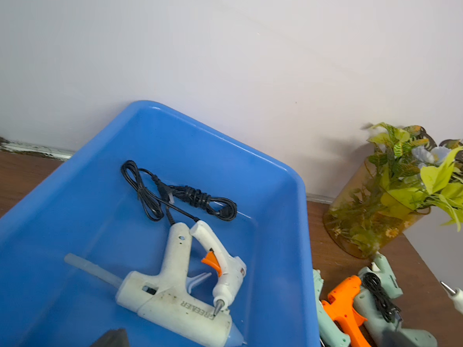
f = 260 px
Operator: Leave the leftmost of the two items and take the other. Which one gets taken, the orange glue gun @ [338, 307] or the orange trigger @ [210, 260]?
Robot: The orange glue gun
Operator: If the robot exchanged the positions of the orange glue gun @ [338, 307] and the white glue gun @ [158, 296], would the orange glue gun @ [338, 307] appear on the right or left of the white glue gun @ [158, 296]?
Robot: Left
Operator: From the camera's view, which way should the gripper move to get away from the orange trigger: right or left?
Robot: Right
